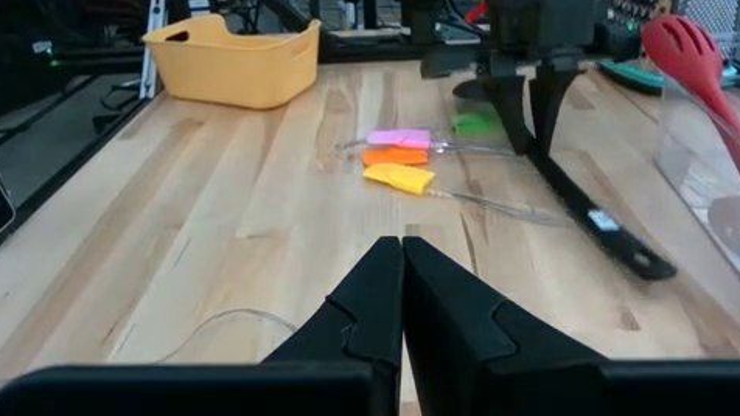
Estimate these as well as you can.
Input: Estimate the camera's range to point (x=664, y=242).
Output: about 35.4 centimetres
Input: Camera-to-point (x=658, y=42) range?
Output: about 36.4 centimetres
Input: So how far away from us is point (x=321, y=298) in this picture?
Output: about 32.7 centimetres
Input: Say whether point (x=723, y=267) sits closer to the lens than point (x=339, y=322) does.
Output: no
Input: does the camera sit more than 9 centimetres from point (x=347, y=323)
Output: no
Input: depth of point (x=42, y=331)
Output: about 31.5 centimetres
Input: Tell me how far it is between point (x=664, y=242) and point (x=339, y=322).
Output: about 35.4 centimetres
